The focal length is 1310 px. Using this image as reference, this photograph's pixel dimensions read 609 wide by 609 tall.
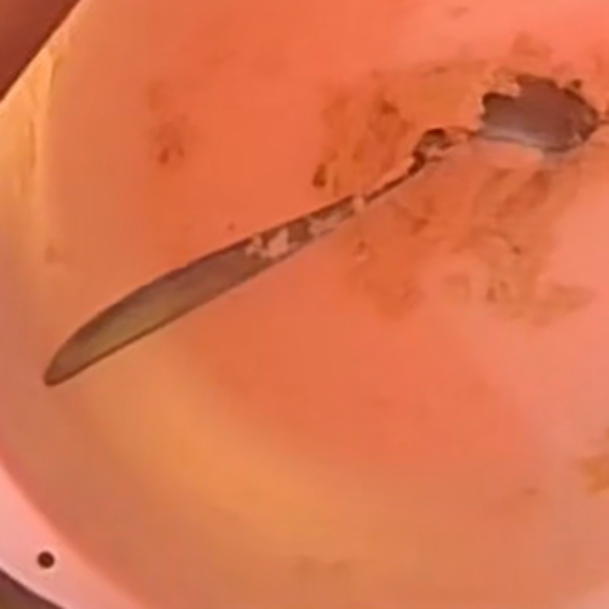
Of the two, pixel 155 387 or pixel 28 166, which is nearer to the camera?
pixel 28 166

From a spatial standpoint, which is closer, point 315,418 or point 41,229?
point 41,229

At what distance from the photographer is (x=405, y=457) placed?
0.38 m

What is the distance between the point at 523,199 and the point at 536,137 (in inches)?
1.23

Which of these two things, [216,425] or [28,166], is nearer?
[28,166]

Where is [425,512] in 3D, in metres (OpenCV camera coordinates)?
(0.033, 0.056, 0.360)

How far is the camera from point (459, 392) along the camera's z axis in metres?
0.39

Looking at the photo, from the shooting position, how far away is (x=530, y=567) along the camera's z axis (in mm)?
329

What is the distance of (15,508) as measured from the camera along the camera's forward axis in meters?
0.28

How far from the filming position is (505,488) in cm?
37.0

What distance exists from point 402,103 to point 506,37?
0.05m

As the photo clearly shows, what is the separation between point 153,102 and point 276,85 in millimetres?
37

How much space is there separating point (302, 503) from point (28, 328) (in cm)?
9.0

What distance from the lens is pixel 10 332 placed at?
30.2 cm

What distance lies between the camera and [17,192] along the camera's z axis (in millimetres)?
320

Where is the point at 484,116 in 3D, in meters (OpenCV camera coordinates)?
(0.048, -0.050, 0.345)

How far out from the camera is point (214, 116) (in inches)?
14.93

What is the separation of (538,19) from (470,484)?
0.453 feet

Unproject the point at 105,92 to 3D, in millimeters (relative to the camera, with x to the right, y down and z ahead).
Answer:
(-56, -60, 369)

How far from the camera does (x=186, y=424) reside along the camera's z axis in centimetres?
36.0

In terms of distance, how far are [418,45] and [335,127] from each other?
1.55 inches
